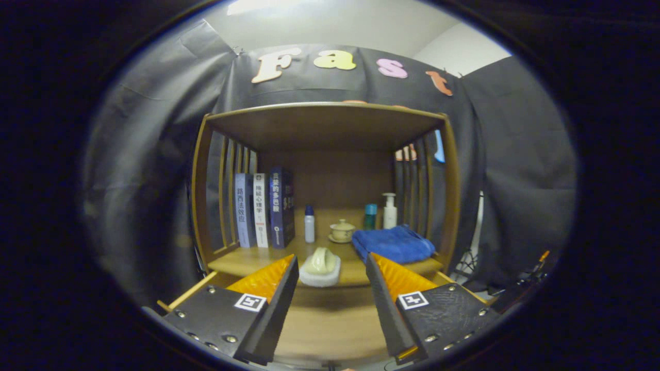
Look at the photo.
Q1. What's the camera depth reading for the spot at pixel (285,117)? Roughly is fine. Reply in plain English.
A1. Along the camera's viewing axis, the spot at pixel (285,117) is 34 centimeters out.

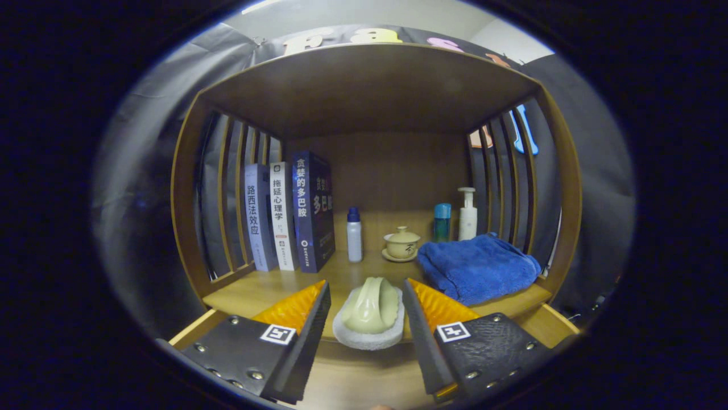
Q2. What's the camera depth reading for the pump bottle located at (467,214)? Roughly is fine. Reply in plain English.
A2. Along the camera's viewing axis, the pump bottle located at (467,214) is 41 centimeters out.

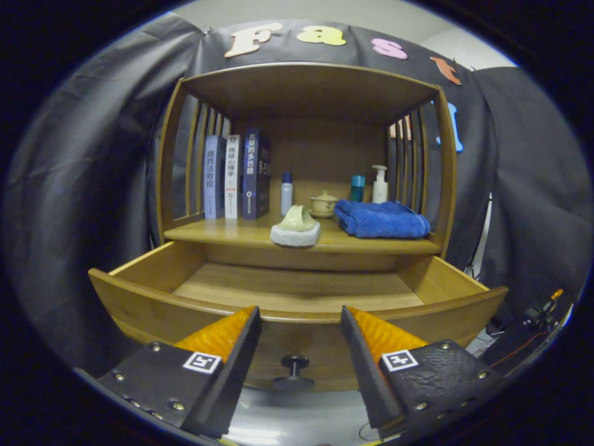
Q3. What's the camera depth reading for the pump bottle located at (379,184)? Roughly is fine. Reply in plain English.
A3. Along the camera's viewing axis, the pump bottle located at (379,184) is 56 centimeters out.

